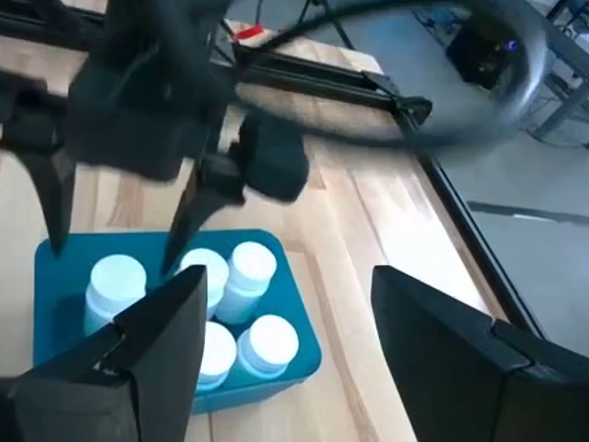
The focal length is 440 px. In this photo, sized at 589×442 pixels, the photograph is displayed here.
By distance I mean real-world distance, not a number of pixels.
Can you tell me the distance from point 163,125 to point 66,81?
1.308ft

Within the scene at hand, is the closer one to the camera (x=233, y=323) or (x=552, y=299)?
(x=233, y=323)

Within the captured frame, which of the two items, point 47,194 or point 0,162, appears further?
point 0,162

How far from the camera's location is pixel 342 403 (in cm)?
36.9

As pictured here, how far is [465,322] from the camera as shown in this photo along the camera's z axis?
7.8 cm

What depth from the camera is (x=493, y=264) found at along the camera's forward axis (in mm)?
549

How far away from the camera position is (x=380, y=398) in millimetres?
386

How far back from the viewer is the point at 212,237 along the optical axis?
1.138ft

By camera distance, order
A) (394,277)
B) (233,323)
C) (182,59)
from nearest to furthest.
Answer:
1. (394,277)
2. (182,59)
3. (233,323)

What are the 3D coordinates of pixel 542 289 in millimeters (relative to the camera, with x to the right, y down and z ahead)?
(1153, 321, 2120)

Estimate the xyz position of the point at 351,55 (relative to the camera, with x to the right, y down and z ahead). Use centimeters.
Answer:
(10.5, -31.0, 82.1)

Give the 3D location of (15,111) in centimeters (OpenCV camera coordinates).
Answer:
(-13.6, -5.3, 20.0)

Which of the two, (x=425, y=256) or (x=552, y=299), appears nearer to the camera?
(x=425, y=256)

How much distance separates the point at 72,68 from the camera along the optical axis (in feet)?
1.650

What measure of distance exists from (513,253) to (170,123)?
2.348 m

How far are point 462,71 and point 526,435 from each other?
389.4cm

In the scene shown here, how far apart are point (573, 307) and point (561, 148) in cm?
163.9

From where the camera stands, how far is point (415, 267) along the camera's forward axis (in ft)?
1.688

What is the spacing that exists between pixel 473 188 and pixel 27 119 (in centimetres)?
253.1

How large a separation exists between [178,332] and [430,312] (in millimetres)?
46

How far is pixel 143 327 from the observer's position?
0.069 metres

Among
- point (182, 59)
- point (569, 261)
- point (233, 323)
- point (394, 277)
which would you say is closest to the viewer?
point (394, 277)

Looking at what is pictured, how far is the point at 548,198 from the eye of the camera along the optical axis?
2.727 m
